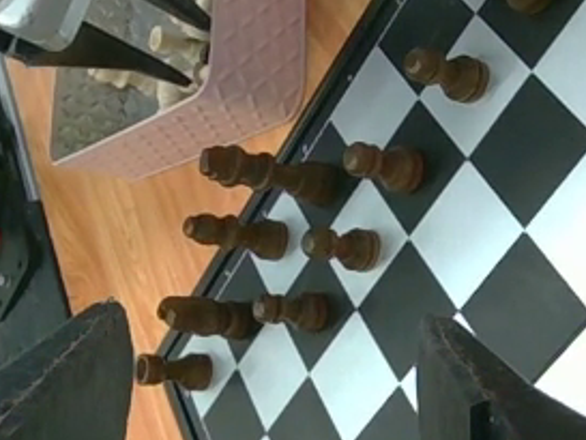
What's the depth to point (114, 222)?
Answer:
21.9 inches or so.
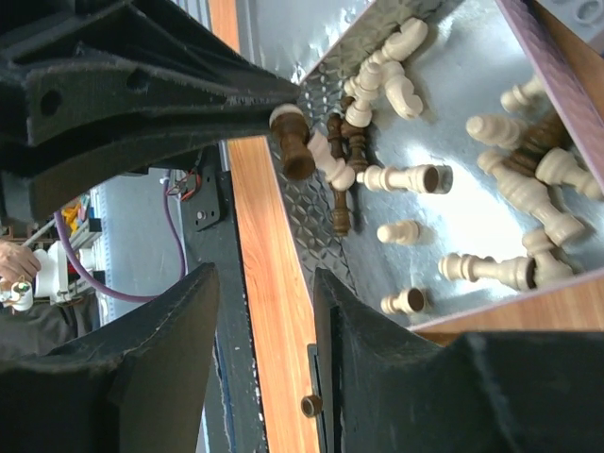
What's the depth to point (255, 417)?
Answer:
15.9 inches or so.
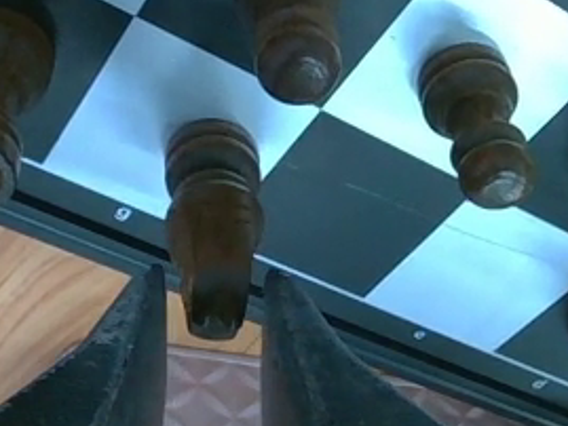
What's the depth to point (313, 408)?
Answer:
3.5 inches or so.
